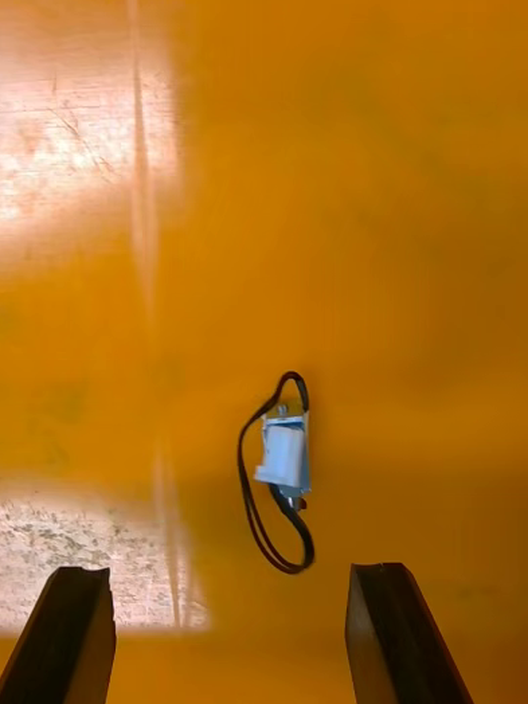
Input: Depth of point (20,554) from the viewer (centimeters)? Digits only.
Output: 14.8
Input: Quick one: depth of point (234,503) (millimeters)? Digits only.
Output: 144
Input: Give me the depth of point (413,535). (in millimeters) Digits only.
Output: 147
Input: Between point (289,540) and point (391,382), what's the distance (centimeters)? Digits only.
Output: 5.3
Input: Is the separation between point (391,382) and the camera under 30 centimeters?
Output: Yep.
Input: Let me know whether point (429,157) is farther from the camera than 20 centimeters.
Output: Nope.
